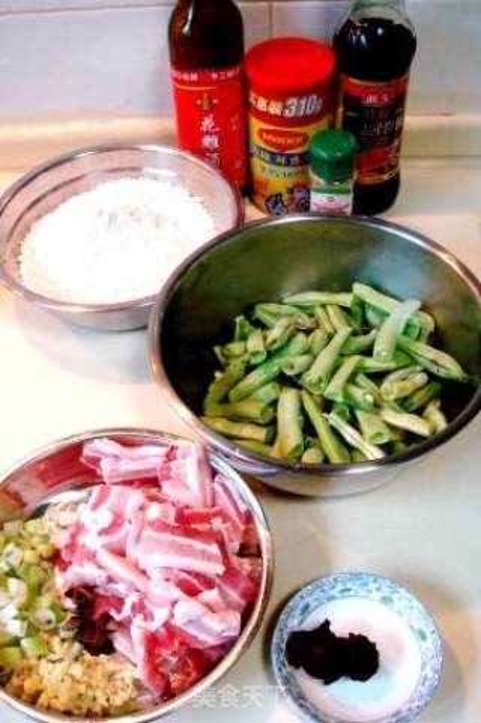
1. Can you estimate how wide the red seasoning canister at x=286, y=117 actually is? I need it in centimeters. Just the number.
6.9
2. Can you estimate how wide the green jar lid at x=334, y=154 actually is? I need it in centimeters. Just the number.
4.0
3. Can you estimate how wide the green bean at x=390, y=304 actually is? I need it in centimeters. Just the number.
1.2
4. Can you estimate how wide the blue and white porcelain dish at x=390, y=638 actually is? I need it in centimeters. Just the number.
10.6
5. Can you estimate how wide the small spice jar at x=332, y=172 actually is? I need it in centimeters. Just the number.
3.5
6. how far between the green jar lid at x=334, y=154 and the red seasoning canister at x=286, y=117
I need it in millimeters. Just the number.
64
